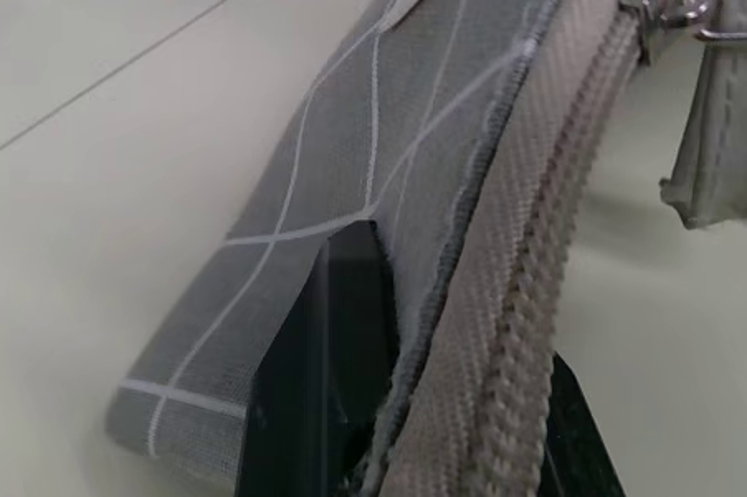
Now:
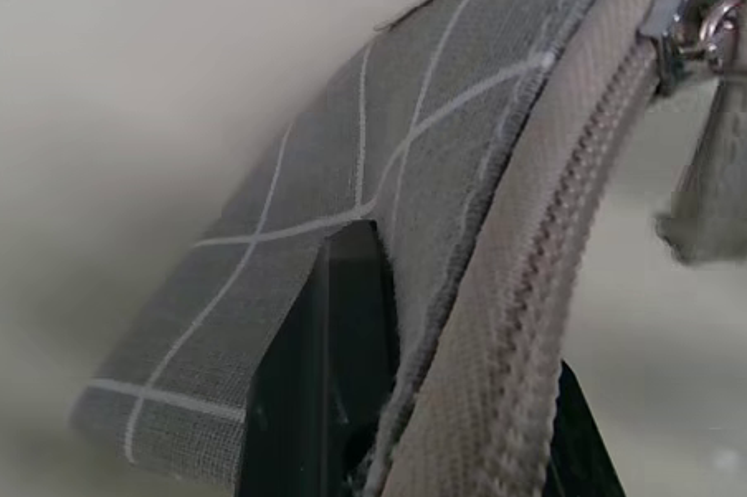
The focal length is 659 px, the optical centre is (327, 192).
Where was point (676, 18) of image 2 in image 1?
moved
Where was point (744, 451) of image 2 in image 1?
out of view
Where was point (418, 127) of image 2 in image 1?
moved
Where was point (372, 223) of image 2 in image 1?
on the gripper
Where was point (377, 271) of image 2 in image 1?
on the gripper
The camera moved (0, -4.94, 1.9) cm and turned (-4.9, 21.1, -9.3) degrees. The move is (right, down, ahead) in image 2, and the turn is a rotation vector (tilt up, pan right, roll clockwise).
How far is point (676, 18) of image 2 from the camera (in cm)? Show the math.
Same point in image 1: it moved, so can't triangulate
Depth ≈ 6.6 cm
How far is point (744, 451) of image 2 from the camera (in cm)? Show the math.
Same point in image 1: out of view, so can't triangulate
Depth ≈ 14.4 cm
